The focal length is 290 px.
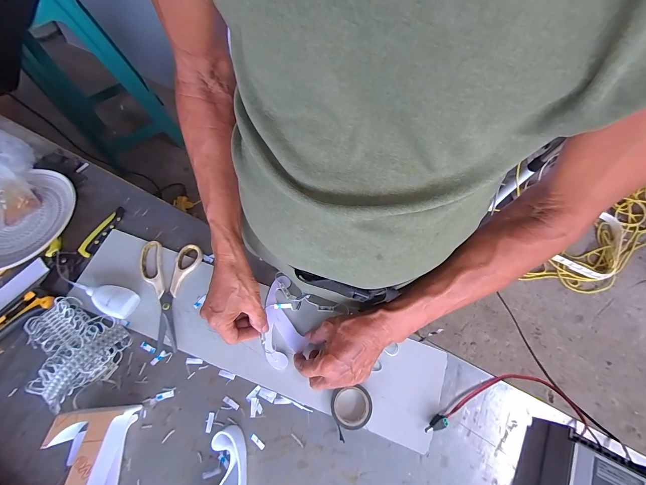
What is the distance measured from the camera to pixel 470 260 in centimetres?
32.6

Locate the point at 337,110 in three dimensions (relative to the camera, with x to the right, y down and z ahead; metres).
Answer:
(0.011, -0.099, 0.216)

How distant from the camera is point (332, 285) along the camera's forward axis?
1.023 ft

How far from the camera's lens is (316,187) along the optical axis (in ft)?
0.82

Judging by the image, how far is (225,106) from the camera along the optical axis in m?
0.38

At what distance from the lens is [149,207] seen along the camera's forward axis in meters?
0.54

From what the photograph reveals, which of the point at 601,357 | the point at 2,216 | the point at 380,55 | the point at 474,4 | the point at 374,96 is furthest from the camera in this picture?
the point at 601,357

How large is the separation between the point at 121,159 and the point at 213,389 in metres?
1.47

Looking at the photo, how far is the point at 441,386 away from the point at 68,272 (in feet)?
2.09

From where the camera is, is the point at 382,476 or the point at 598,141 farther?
the point at 382,476

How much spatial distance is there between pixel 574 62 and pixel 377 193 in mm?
138

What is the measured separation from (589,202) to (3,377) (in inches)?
30.50

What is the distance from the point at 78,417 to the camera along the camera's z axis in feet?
1.24

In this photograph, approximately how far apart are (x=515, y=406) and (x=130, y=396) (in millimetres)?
562

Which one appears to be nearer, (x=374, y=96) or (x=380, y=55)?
(x=380, y=55)

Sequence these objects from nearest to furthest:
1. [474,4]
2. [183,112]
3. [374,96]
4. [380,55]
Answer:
[474,4] < [380,55] < [374,96] < [183,112]

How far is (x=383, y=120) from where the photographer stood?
0.21 metres

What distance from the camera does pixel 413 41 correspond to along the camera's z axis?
152mm

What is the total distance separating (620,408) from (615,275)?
0.51m

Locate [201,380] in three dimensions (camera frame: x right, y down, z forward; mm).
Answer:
(-181, 206, 429)

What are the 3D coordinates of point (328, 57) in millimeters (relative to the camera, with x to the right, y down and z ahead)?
(4, -118, 183)

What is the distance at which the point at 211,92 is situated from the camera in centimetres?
36.0

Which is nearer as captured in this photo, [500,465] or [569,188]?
[569,188]
